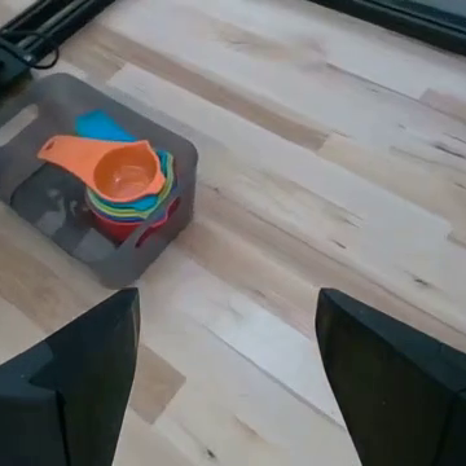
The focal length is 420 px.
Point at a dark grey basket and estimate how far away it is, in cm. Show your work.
Location: (35, 187)
Edge pixels: (10, 101), (175, 236)
Size in the image = √((175 − 10)² + (236 − 101)²) = 213 px
Real size ≈ 22.0 cm
Depth = focal length × real size / size in the image = 420 × 22.0 / 213 = 43.4 cm
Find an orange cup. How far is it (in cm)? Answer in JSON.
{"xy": [113, 166], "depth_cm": 38.5}
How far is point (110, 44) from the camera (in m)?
0.563
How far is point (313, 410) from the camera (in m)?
0.329
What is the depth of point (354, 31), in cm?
53.6
